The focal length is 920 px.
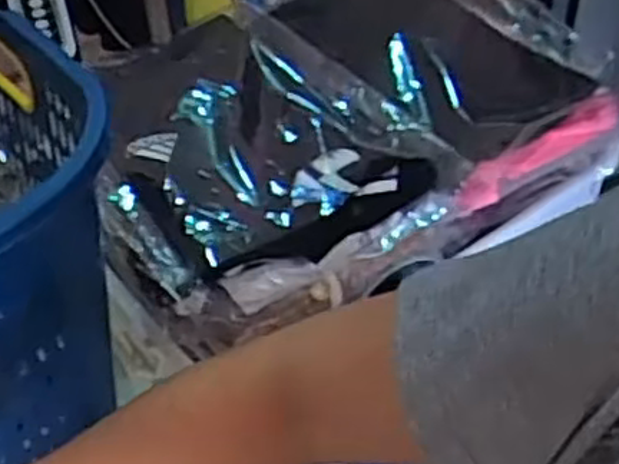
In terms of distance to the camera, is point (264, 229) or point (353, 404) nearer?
point (353, 404)

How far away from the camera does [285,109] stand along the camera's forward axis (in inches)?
32.87

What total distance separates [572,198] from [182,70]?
405 mm

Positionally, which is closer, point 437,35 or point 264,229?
point 264,229

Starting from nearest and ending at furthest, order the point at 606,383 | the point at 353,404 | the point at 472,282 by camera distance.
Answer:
the point at 606,383 → the point at 472,282 → the point at 353,404

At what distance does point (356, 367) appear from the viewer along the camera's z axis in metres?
0.442

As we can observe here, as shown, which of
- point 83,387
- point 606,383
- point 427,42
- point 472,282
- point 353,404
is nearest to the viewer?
point 606,383

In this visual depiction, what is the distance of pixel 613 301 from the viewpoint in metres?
0.281

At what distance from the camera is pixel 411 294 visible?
362mm

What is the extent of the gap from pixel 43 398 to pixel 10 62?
0.803 feet

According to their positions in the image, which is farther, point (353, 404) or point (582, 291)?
point (353, 404)

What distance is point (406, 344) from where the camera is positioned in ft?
1.177

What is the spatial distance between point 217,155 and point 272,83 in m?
0.114

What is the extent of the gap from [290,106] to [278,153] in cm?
6.3

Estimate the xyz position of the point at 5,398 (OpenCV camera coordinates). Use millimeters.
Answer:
(-201, 110, 595)

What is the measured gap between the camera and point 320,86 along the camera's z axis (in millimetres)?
877

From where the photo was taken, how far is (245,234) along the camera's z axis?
0.722 m

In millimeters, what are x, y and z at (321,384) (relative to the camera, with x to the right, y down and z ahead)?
(6, 74, 444)

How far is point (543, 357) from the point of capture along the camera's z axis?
308mm

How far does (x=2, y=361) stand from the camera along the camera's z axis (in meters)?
0.575

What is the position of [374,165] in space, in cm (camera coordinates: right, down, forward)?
(5.5, -5.7, 78.2)

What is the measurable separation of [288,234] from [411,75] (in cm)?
23.3

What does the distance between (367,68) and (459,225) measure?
0.180 meters
